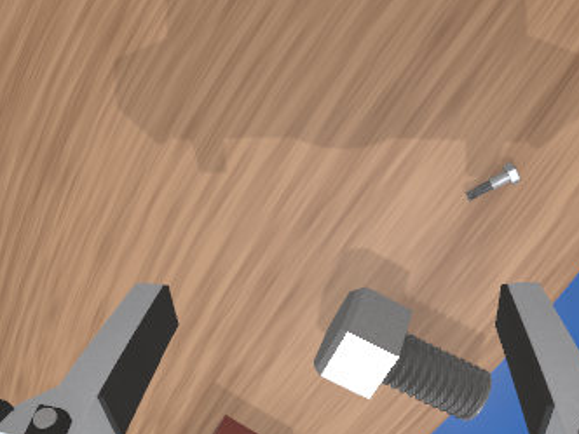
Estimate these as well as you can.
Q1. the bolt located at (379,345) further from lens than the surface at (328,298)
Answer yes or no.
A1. no

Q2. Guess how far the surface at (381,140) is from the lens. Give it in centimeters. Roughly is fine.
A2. It's about 15 cm away.

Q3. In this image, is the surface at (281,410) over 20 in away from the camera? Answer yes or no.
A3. no

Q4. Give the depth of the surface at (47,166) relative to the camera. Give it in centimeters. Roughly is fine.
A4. 18 cm, roughly.

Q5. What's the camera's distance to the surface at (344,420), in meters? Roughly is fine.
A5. 0.18 m.

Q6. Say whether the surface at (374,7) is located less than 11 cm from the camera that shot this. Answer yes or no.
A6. no

